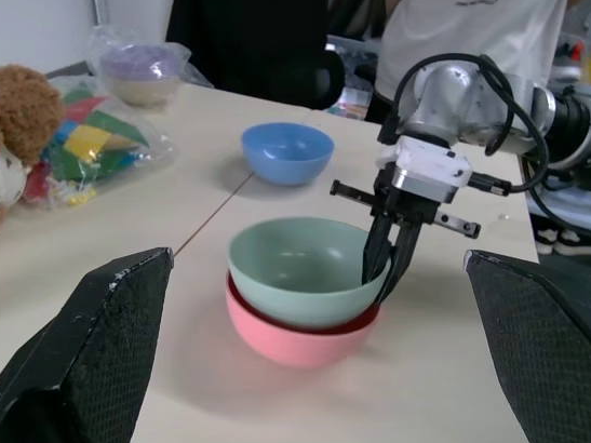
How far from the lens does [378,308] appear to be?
1.054 feet

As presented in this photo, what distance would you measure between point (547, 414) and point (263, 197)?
47.1 centimetres

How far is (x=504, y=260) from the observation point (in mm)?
86

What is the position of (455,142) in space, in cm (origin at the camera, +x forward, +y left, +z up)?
(34.8, -12.8, 6.4)

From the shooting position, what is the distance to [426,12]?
93.6cm

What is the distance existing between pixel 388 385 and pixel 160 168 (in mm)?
393

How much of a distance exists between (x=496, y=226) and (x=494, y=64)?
0.816 ft

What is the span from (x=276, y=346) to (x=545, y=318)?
0.760 feet

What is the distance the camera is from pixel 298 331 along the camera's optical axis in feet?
0.961

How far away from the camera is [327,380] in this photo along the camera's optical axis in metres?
0.309

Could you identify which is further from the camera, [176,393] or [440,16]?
[440,16]

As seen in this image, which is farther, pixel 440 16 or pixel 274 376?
pixel 440 16

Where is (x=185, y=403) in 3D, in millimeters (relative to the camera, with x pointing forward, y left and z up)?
(281, 74, -123)

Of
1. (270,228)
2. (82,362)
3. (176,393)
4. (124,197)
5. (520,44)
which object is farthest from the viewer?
(520,44)

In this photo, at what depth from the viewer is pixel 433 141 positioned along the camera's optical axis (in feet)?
1.119

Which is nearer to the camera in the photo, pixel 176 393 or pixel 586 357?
pixel 586 357

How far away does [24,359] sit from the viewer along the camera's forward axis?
5.7cm

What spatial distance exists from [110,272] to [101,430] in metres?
0.025

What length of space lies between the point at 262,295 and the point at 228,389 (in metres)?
0.072

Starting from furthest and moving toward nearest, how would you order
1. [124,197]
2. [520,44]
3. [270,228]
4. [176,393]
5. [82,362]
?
[520,44] → [124,197] → [270,228] → [176,393] → [82,362]

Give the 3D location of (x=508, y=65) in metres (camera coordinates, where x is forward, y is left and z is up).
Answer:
(0.926, -0.452, 0.332)

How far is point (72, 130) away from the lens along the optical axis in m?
0.490

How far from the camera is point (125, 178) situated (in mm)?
516
